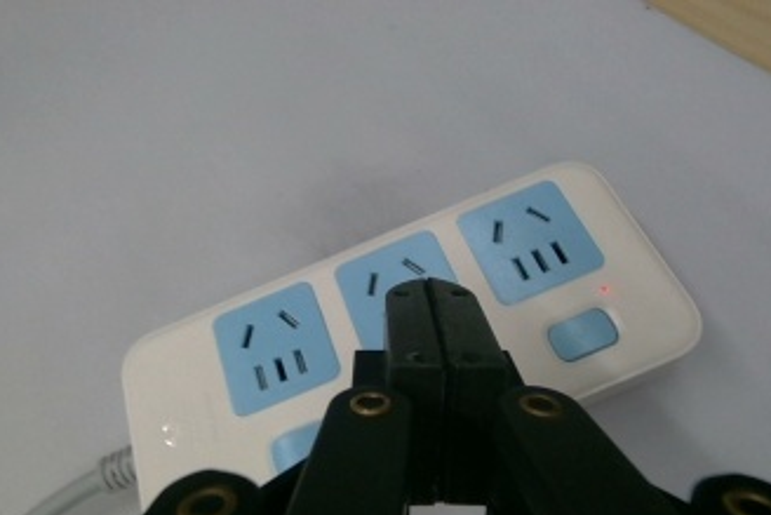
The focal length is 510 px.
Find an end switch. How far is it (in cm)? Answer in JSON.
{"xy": [584, 330], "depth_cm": 14.4}
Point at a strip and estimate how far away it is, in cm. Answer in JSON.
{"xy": [287, 353], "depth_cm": 15.3}
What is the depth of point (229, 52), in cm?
25.5
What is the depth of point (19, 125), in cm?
26.1
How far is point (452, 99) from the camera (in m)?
0.218
